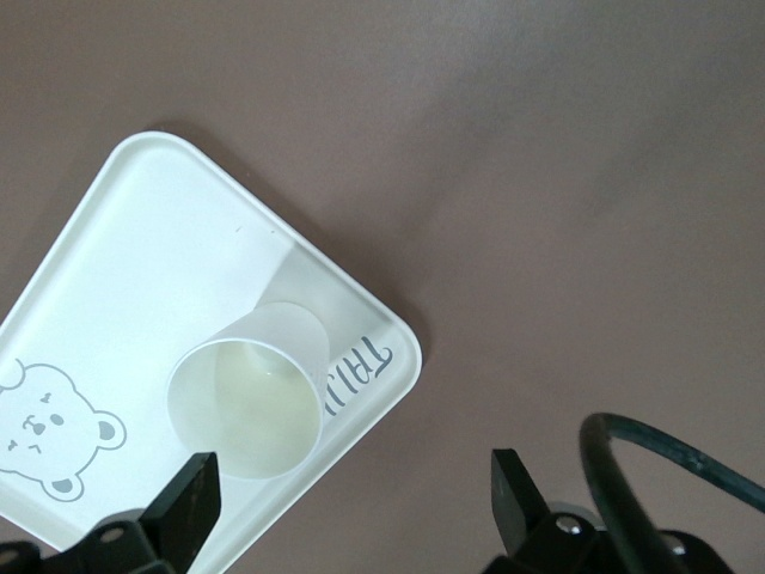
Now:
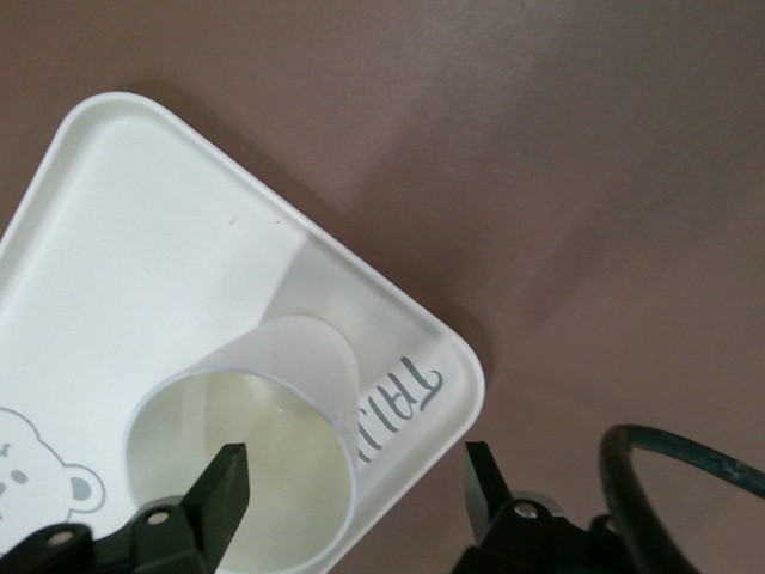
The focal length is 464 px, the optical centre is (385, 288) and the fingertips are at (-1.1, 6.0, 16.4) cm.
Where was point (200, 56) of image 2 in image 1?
[217, 104]
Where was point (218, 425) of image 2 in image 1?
[224, 381]
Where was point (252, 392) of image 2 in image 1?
[248, 359]
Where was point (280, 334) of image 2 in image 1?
[271, 316]
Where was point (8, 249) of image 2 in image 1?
[62, 247]
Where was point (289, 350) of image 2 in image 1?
[280, 329]
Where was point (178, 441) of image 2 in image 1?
[198, 392]
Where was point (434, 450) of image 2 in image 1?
[383, 407]
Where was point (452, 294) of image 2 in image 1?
[402, 290]
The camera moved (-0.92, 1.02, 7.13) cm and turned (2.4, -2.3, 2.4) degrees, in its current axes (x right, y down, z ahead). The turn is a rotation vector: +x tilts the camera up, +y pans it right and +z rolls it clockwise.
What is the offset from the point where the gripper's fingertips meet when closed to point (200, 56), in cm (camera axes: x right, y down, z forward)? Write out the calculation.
In image 1: (217, 104)
Lens distortion: small
With the camera's turn undone = (217, 104) rotated by (-2.4, 2.3, -2.4) degrees = (233, 135)
Shift in y = 135 − 56 = 79 px
Pixels from centre = 135 − 288 = -153 px
Depth = (focal length × move down − pixels from centre × move ahead) / shift = (464 × 1.02 − (-153) × 7.13) / 79 = (473.28 − (-1090.89)) / 79 = 1564.17 / 79 = 19.8 cm
Right of the camera ≈ -7.9 cm
Down from the camera ≈ -10.1 cm
Offset = (right, down, depth) − fingertips = (-7.9, -10.1, 19.8) − (-1.1, 6.0, 16.4) = (-6.8, -16.1, 3.4) cm
If I closed now, would that point be between the fingertips? no
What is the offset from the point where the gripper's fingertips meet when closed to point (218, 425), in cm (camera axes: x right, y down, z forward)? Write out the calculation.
In image 1: (224, 381)
Lens distortion: small
With the camera's turn undone = (224, 381) rotated by (-2.4, 2.3, -2.4) degrees = (248, 406)
Shift in x = 248 − 218 = 30 px
Pixels from centre = 248 − 385 = -137 px
Depth = (focal length × move right − pixels from centre × move ahead) / shift = (464 × (-0.92) − (-137) × 7.13) / 30 = (-426.88 − (-976.81)) / 30 = 549.93 / 30 = 18.3 cm
Right of the camera = (x − centre x) × depth / focal length = (218 − 385) × 18.3 / 464 = -6.6 cm
Down from the camera = (y − centre y) × depth / focal length = (425 − 288) × 18.3 / 464 = 5.4 cm
Offset = (right, down, depth) − fingertips = (-6.6, 5.4, 18.3) − (-1.1, 6.0, 16.4) = (-5.5, -0.6, 1.9) cm
If I closed now, would that point be between the fingertips? no
